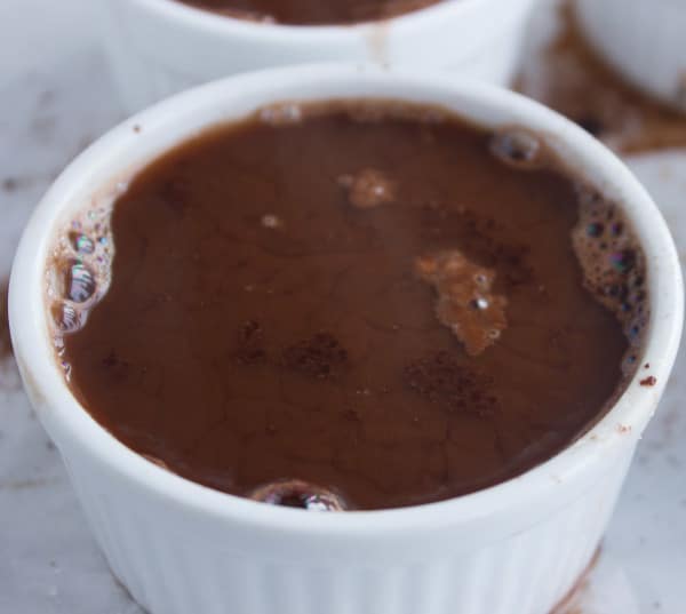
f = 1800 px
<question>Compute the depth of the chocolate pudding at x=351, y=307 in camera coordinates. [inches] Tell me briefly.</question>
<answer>9.6 inches.</answer>
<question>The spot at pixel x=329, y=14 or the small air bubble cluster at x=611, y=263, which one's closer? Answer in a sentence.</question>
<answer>The small air bubble cluster at x=611, y=263 is in front.</answer>
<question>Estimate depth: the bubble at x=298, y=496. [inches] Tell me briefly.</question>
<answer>Around 8.8 inches.</answer>
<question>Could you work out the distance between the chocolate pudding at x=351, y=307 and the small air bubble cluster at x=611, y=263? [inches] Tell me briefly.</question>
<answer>Around 1.4 inches.</answer>
